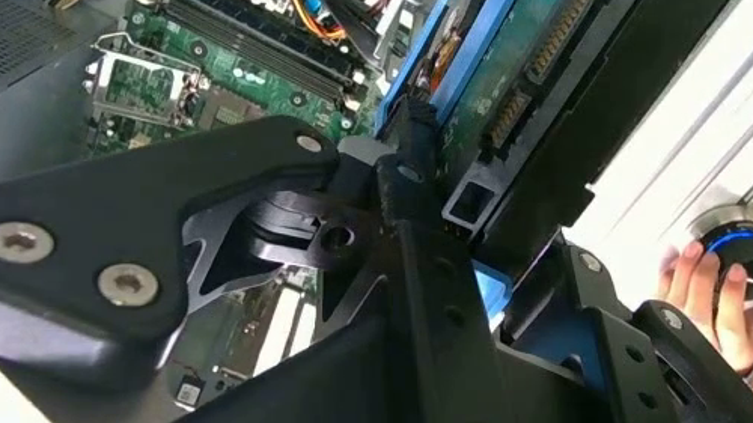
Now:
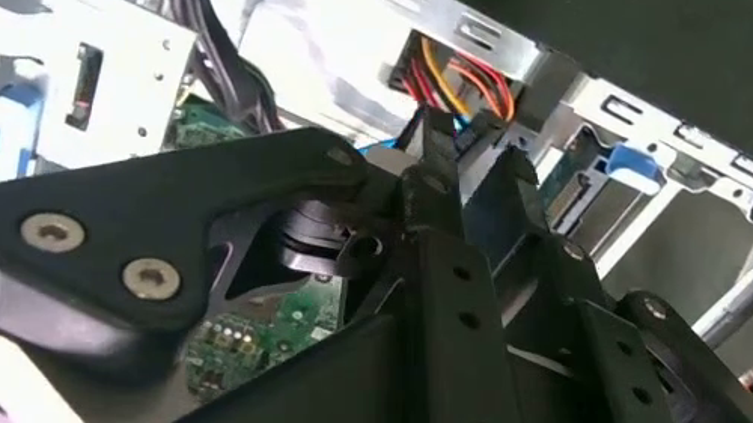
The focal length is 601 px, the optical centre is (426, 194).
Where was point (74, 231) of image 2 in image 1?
on the gripper
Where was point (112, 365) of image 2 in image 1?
on the gripper
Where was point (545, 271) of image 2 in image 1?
on the gripper
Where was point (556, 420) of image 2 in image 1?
on the gripper
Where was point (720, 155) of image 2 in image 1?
out of view
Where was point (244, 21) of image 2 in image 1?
out of view
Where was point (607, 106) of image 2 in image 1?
out of view
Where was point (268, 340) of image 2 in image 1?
hidden
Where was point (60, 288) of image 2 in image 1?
on the gripper
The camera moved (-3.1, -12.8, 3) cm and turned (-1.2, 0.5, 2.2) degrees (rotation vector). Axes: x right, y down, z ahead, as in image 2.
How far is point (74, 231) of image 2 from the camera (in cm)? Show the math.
Match in image 1: it moves with the camera, so can't triangulate
Depth ~ 6.9 cm
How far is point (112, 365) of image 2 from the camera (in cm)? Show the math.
Match in image 1: it moves with the camera, so can't triangulate
Depth ~ 6.4 cm
